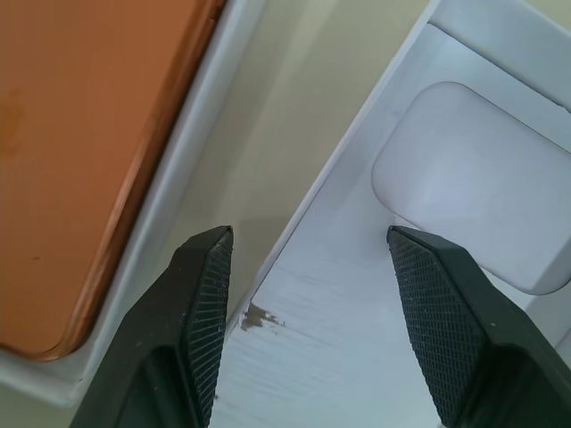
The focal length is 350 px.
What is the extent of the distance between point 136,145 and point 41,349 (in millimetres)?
54

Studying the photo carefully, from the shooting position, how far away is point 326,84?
112mm

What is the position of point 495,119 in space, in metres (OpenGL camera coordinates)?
(0.068, 0.030, -0.110)

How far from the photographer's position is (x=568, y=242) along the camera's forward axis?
11.1cm

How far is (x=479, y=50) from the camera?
10.8 centimetres

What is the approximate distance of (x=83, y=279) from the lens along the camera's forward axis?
82 mm

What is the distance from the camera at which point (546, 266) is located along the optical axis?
11.2 cm

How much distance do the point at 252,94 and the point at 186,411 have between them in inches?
3.57

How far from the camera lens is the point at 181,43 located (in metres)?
0.081

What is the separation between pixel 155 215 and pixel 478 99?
0.103 metres

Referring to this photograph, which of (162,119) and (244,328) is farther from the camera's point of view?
(244,328)

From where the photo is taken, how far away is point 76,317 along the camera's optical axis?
0.083 m

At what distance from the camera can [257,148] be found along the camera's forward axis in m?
0.114

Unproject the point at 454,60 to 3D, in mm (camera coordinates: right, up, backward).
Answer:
(54, 48, -109)

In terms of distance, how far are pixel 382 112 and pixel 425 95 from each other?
1.4cm

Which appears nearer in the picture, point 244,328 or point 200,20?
point 200,20

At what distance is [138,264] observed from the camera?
0.296 ft

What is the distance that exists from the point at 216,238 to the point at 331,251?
0.046 meters

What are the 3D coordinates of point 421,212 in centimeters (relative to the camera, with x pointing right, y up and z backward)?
(4.4, 0.0, -11.0)

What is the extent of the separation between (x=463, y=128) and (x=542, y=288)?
0.058 meters
